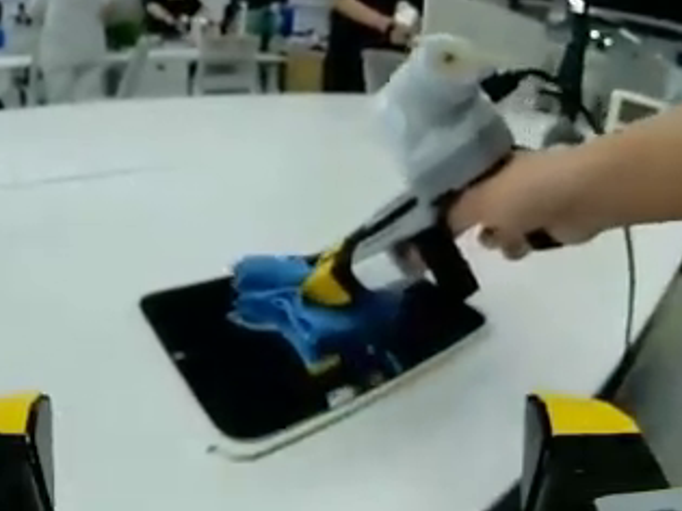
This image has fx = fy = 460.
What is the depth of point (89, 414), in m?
0.222
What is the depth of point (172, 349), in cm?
27.8
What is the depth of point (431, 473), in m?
0.199
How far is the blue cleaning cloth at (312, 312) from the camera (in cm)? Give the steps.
True size ≈ 12.0 cm
Edges: (232, 310), (397, 316)
Size in pixels = √((397 - 232)² + (316 - 310)²) = 165 px
Distance = focal length × true size / size in pixels = 460 × 12.0 / 165 = 33.5 cm
